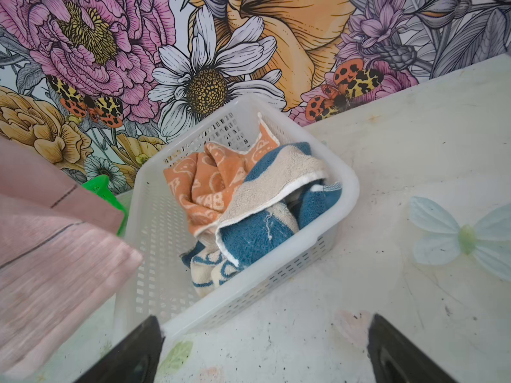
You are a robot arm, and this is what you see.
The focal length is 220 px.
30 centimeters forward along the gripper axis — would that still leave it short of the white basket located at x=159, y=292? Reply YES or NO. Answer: NO
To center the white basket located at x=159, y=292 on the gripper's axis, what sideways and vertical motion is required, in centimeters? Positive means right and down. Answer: [-12, 12]
